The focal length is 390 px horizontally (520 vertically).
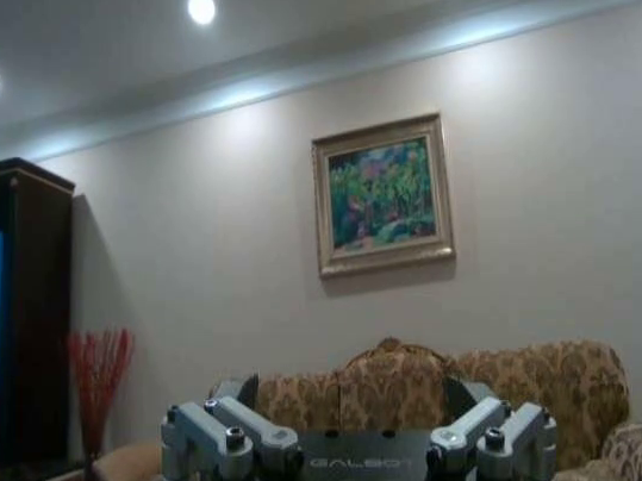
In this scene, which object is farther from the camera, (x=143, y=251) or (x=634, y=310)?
(x=143, y=251)

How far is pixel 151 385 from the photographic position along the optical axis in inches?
100.73

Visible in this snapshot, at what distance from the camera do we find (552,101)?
2.232 metres

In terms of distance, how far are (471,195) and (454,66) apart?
0.635 metres

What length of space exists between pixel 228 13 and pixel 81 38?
93.5cm

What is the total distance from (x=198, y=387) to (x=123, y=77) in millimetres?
1706

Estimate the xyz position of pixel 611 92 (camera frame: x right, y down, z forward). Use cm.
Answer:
(164.8, -63.0, 215.8)

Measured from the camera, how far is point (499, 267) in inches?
85.27

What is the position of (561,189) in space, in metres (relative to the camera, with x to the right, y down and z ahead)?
(1.358, -0.214, 2.145)

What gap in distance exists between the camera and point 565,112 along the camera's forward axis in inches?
86.78

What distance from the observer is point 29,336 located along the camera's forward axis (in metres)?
2.484

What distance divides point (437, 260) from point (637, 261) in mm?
1033

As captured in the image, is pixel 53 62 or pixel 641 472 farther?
pixel 53 62

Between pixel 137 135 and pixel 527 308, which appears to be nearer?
pixel 527 308

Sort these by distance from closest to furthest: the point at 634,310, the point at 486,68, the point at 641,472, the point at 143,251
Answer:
the point at 641,472 < the point at 634,310 < the point at 486,68 < the point at 143,251

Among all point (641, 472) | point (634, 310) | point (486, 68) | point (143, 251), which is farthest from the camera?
point (143, 251)

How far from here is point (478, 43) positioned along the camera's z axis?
7.854 ft

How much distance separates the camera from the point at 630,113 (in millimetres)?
2115

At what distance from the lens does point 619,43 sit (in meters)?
2.187

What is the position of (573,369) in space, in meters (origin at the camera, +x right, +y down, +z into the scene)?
(1.153, 0.442, 1.710)

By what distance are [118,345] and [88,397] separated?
293 mm

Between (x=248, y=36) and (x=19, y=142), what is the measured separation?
2.078 meters

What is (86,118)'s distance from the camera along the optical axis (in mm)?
3012
